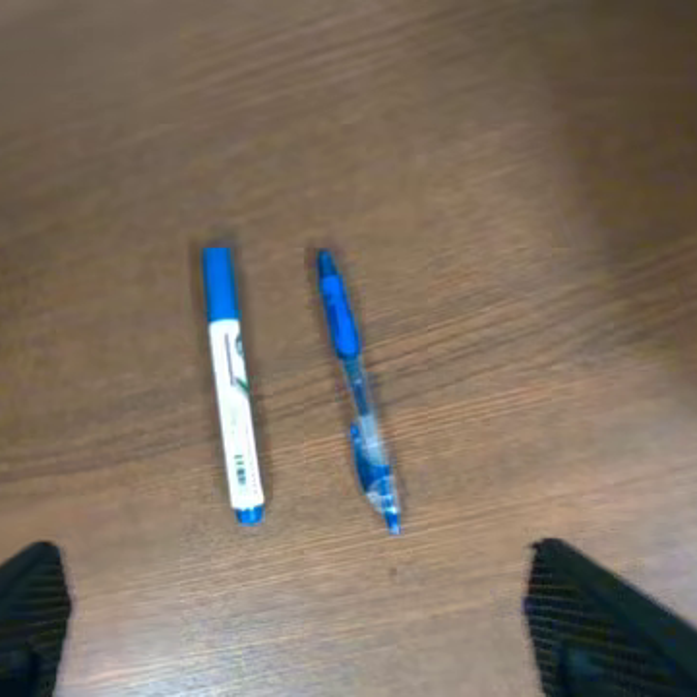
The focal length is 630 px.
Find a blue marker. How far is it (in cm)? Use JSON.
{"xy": [233, 390], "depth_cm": 31.3}
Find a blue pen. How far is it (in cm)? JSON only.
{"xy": [374, 473], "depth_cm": 30.6}
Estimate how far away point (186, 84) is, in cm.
34.4
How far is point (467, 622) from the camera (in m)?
0.300
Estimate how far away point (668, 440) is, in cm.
28.8
